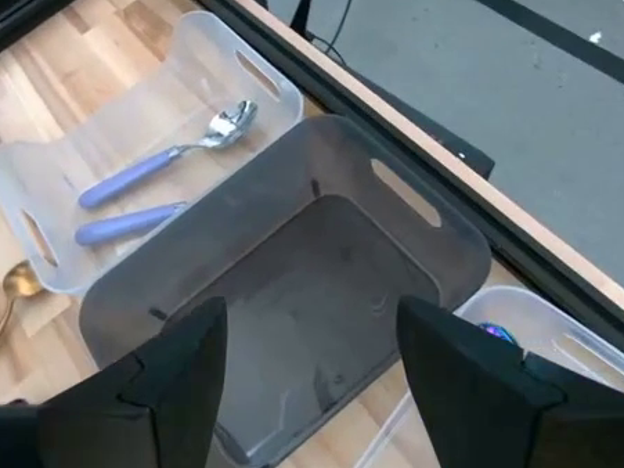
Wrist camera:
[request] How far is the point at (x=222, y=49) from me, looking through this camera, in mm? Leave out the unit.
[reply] 343
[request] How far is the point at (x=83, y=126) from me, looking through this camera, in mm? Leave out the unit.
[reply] 398
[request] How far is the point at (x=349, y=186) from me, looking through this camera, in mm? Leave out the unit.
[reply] 323
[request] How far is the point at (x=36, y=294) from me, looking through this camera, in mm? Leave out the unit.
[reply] 338
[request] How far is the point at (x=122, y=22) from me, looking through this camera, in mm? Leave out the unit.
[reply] 447
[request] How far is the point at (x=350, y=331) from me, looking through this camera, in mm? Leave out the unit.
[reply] 302
